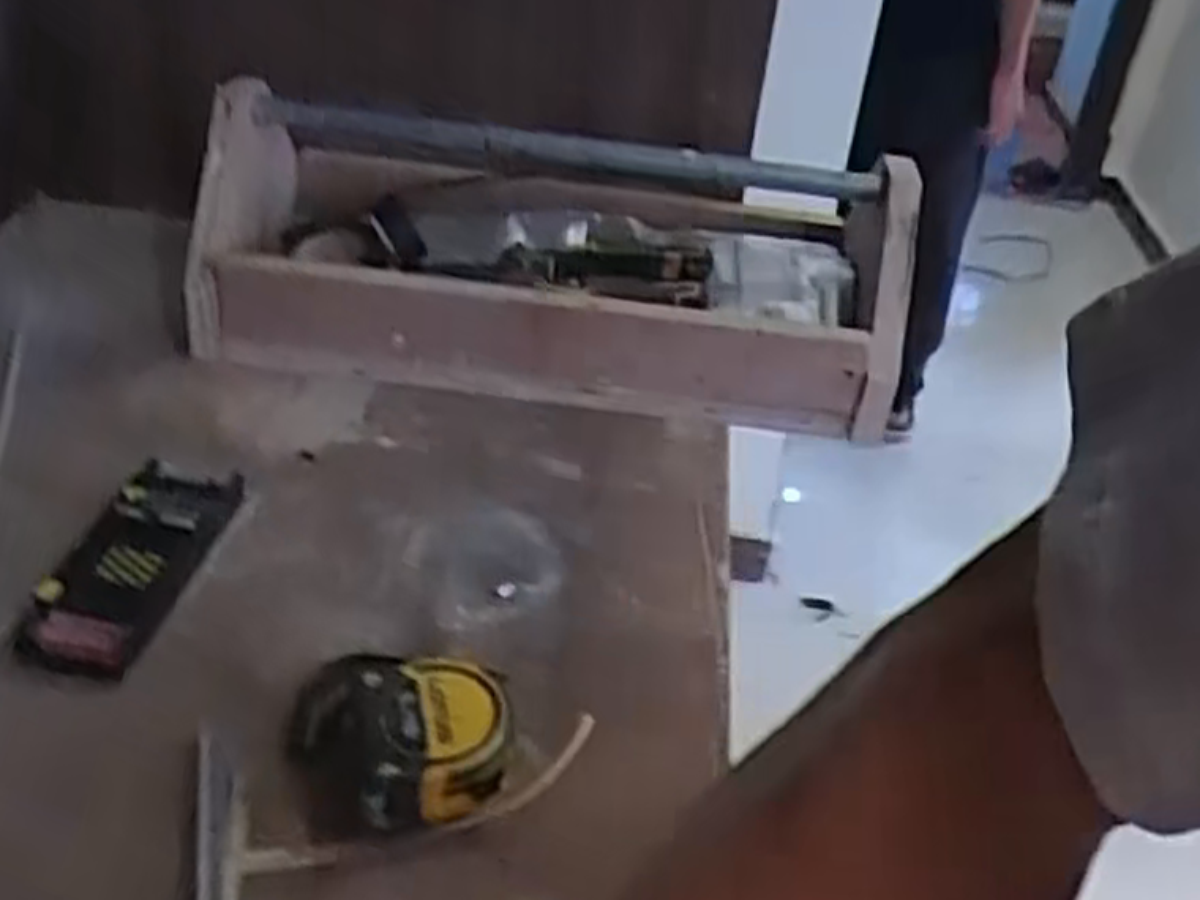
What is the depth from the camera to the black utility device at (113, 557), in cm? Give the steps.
Edges: (185, 475), (53, 673)
Real size across the view ≈ 11.8 cm
Apparent size = √((185 − 53)² + (673 − 475)²) = 238 px
Focal length ≈ 1230 px
Distance from the camera = focal length × real size ÷ apparent size = 1230 × 11.8 ÷ 238 = 61.0 cm
